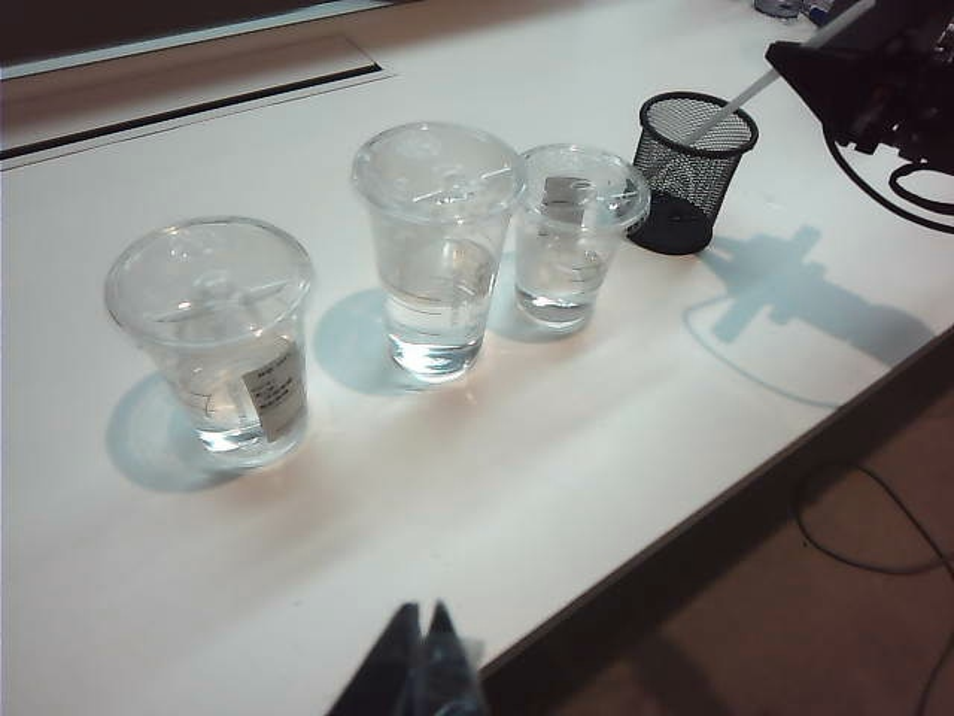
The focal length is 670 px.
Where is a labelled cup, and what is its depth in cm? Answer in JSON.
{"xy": [206, 291], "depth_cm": 32.3}
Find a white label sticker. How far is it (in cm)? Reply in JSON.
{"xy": [276, 388], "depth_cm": 35.7}
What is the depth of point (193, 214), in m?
0.550
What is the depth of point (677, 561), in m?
1.195
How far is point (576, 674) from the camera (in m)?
1.054
